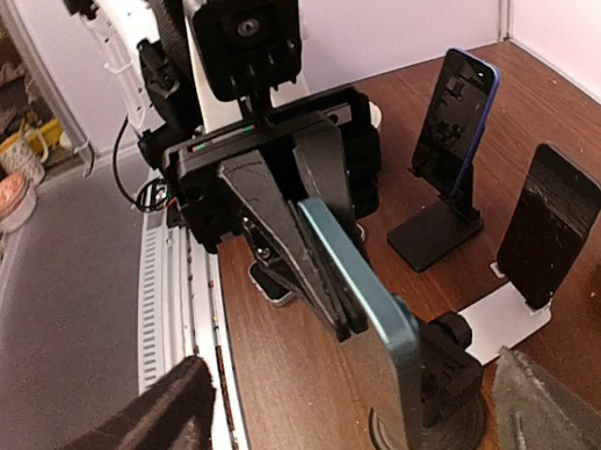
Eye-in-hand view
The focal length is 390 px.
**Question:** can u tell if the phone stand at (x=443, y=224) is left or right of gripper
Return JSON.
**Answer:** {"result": "right"}

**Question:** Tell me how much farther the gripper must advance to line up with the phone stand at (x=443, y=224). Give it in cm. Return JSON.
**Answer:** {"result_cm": 36.1}

